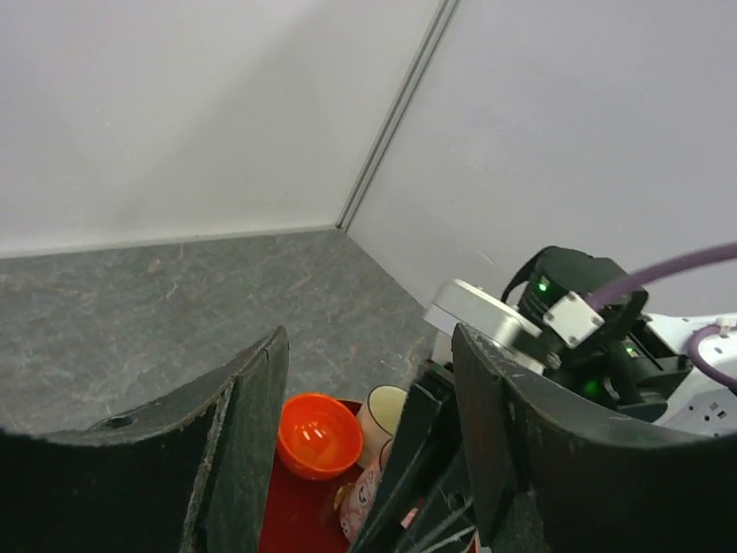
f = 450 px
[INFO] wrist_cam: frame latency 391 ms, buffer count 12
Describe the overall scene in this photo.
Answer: Two dark gripper fingers frame the bottom of the view, with a round container and some cups on a red surface between them. On the right is a black and white mechanical device with a purple cable and small green lights. Behind everything are a grey marbled surface and plain pale walls.
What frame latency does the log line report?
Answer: 391 ms
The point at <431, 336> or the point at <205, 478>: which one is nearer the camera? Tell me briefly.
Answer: The point at <205, 478> sits closer.
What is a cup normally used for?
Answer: Holding drinks
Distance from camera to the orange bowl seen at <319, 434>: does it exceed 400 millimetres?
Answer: Yes
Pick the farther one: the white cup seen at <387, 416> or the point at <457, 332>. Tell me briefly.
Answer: Probably the white cup seen at <387, 416>.
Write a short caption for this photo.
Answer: Robot gripper over a cluttered red surface
